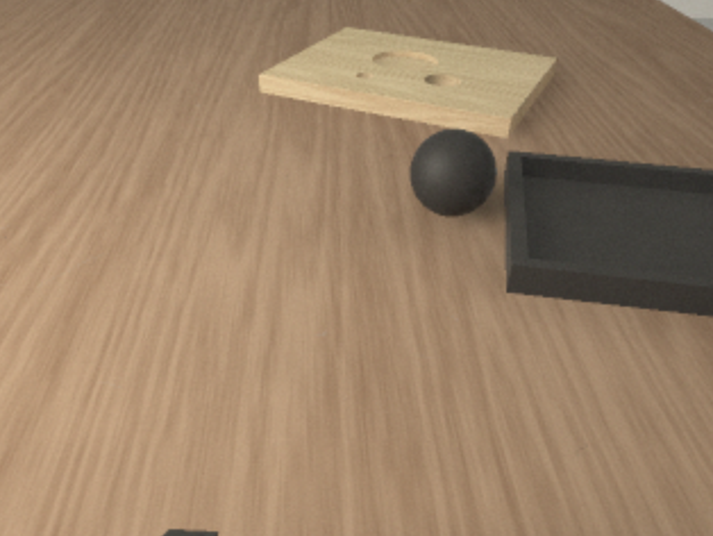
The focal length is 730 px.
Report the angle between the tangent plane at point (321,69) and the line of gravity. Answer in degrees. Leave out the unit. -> 90
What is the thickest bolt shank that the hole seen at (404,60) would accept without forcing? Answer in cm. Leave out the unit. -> 5.0
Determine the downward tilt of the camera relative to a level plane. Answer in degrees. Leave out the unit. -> 31
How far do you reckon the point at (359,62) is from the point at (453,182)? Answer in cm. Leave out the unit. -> 23.6
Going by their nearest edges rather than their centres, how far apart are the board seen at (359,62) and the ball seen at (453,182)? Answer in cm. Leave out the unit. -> 9.4
